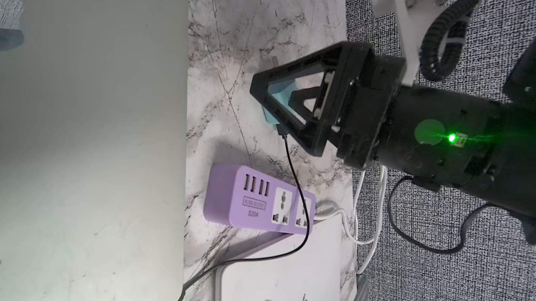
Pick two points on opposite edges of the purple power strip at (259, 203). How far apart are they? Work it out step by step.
Real size ≈ 4.7 cm
Endpoints: (255, 229), (265, 174)
Apparent size = √((265 − 255)² + (229 − 174)²) = 56 px
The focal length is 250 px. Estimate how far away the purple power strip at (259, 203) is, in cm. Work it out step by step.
Depth = focal length × real size ÷ apparent size = 250 × 4.7 ÷ 56 = 21.0 cm
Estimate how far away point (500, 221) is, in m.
0.461
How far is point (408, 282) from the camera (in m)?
0.593
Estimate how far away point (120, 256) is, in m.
0.148
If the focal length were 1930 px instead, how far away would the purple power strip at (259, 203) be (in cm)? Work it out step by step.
Depth = focal length × real size ÷ apparent size = 1930 × 4.7 ÷ 56 = 162.0 cm
